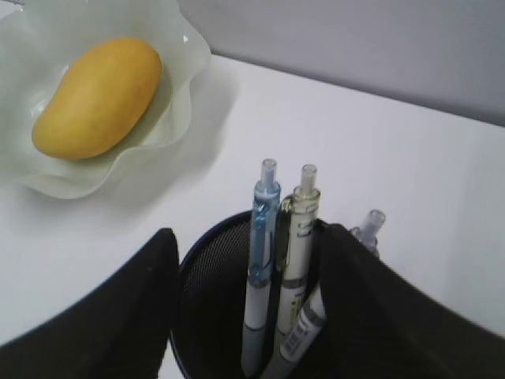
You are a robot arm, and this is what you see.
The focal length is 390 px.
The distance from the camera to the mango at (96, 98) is 28 cm.
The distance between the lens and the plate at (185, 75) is 31 cm.
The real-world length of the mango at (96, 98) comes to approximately 11 cm.
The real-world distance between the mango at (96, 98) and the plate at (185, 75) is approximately 7 cm.
